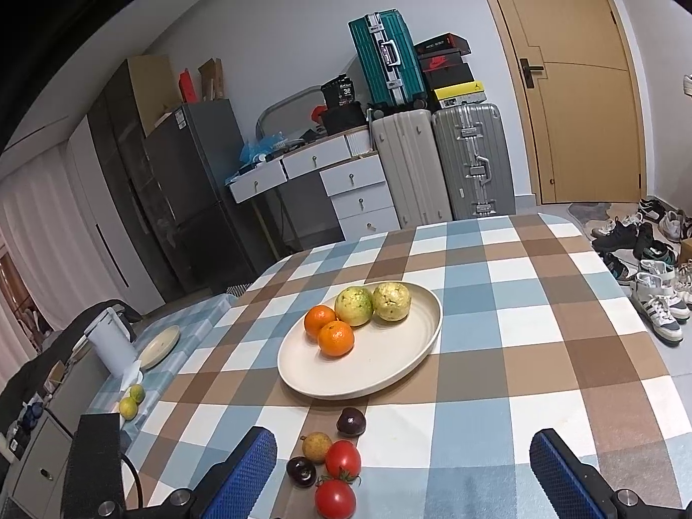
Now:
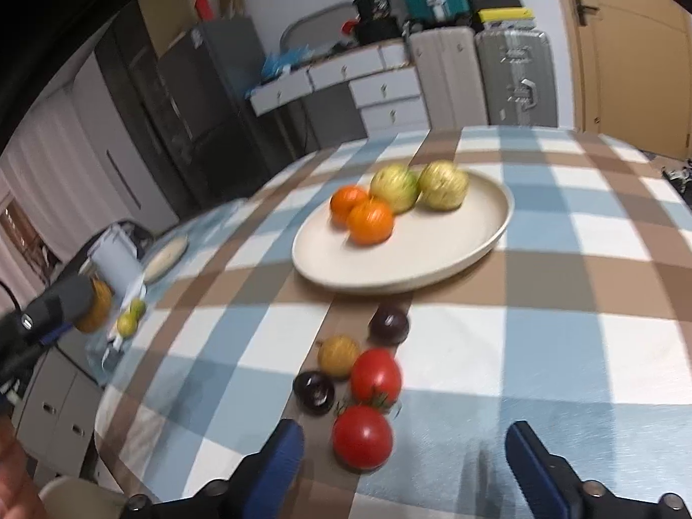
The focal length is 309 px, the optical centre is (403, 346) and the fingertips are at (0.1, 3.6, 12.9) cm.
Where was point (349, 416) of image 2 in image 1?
[325, 486]
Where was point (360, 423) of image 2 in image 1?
[333, 491]
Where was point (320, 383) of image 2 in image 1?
[305, 465]
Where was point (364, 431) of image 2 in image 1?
[336, 495]
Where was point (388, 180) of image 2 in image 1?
[348, 300]
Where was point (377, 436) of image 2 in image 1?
[345, 498]
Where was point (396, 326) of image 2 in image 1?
[356, 423]
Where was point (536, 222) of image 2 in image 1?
[467, 323]
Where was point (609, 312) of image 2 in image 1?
[518, 395]
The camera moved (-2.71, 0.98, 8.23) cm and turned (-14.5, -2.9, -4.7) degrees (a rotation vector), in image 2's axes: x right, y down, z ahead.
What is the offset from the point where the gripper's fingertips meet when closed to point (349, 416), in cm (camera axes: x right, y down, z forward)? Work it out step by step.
Same point in image 1: (325, 486)
Lens distortion: too large to triangulate
Depth ≈ 15.2 cm
Right of the camera = (x − centre x) × depth ÷ focal length = (349 − 403) × 15.2 ÷ 309 = -2.7 cm
Down from the camera = (y − centre y) × depth ÷ focal length = (416 − 346) × 15.2 ÷ 309 = 3.4 cm
From the fingertips = (right, down, depth) − fingertips = (-2.7, 3.4, 15.2) − (0.1, 3.6, 12.9) = (-2.8, -0.2, 2.3) cm
Is that point where the fingertips would close? no
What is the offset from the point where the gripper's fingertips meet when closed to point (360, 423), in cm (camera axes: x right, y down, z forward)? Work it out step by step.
Same point in image 1: (333, 491)
Lens distortion: too large to triangulate
Depth ≈ 14.8 cm
Right of the camera = (x − centre x) × depth ÷ focal length = (360 − 403) × 14.8 ÷ 309 = -2.1 cm
Down from the camera = (y − centre y) × depth ÷ focal length = (423 − 346) × 14.8 ÷ 309 = 3.7 cm
From the fingertips = (right, down, depth) − fingertips = (-2.1, 3.7, 14.8) − (0.1, 3.6, 12.9) = (-2.2, 0.1, 1.9) cm
Is that point where the fingertips would close? no
